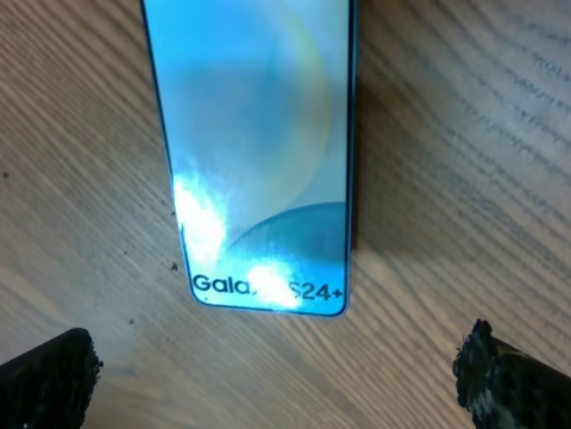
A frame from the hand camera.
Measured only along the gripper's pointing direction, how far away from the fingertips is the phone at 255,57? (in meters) About 0.07 m.
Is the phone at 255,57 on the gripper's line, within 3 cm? No.
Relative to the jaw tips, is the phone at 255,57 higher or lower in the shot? Higher.
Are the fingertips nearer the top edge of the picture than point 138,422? Yes.
